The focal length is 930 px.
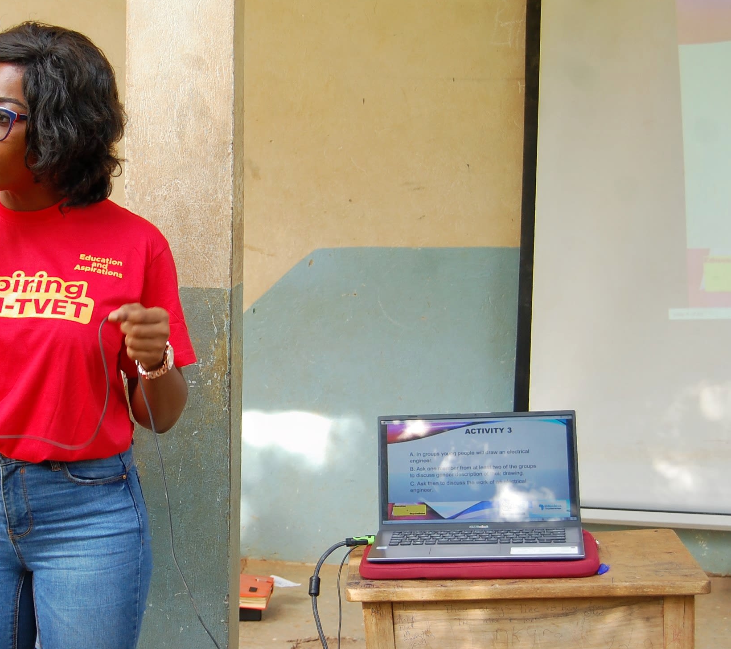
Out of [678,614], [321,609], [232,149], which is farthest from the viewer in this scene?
[321,609]

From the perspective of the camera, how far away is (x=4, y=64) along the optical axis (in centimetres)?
155

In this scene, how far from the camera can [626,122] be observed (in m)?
4.01

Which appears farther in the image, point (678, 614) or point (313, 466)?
point (313, 466)

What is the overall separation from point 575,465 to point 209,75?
47.2 inches

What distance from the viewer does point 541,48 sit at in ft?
13.4

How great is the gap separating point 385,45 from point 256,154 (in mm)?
773

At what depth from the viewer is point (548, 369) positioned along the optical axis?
4.12 metres

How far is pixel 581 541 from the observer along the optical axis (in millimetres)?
1842

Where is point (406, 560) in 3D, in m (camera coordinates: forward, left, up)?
(1.81, -0.08, -0.46)

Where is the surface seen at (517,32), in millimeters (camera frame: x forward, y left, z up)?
(4242, -680, 1309)

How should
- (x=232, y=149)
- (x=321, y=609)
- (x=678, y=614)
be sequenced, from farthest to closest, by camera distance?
(x=321, y=609) → (x=232, y=149) → (x=678, y=614)

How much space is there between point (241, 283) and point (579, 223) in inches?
85.3

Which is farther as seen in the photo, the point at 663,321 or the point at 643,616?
the point at 663,321

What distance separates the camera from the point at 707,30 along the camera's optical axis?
13.0 feet

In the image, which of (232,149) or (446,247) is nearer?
(232,149)

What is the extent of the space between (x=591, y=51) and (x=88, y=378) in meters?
3.15

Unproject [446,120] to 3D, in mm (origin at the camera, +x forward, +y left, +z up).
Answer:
(4280, -369, 928)

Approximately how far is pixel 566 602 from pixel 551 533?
0.14 metres

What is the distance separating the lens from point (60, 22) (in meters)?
4.29

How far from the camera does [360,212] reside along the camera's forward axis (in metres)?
4.34

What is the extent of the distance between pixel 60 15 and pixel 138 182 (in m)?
2.54

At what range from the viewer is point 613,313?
13.3 feet
